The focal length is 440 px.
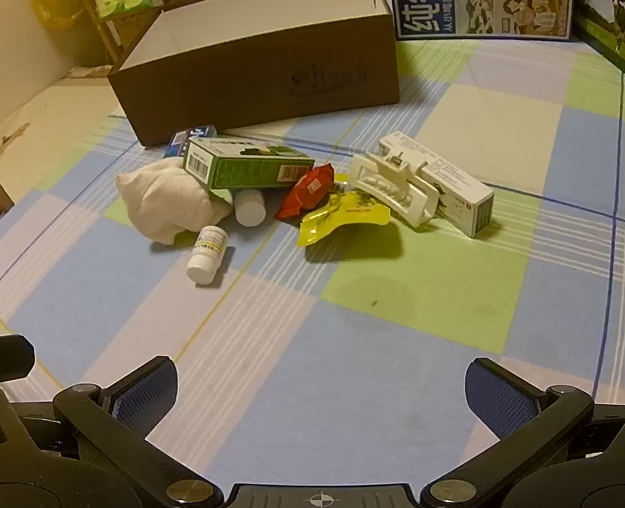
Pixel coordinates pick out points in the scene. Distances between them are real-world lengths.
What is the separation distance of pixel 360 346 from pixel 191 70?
35.8 cm

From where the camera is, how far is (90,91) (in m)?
1.43

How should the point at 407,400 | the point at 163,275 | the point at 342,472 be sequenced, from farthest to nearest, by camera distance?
the point at 163,275
the point at 407,400
the point at 342,472

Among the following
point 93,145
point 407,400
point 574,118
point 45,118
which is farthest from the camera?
point 45,118

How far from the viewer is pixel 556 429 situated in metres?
0.07

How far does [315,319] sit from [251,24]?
53.0 cm

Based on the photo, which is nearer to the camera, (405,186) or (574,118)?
(405,186)

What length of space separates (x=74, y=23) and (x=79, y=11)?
6.1 cm

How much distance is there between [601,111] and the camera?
0.44 metres

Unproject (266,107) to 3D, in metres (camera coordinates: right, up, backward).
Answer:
(-0.055, 0.174, -0.513)

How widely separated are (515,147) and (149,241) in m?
0.39

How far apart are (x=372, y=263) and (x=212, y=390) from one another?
16.3 cm

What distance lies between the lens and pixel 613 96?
1.485ft

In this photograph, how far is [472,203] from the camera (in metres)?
0.34

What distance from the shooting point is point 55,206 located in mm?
515

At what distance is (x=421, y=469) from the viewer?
0.822 feet

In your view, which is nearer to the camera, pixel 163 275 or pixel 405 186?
pixel 405 186

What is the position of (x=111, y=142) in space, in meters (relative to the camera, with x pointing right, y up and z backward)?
(-0.290, 0.161, -0.590)

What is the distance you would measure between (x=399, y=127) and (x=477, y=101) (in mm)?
108

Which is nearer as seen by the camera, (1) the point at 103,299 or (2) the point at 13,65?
(1) the point at 103,299

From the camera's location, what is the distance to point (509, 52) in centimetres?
55.1

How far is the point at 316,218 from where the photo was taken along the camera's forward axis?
386 millimetres

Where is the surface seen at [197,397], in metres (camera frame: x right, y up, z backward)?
(-0.085, -0.106, -0.312)
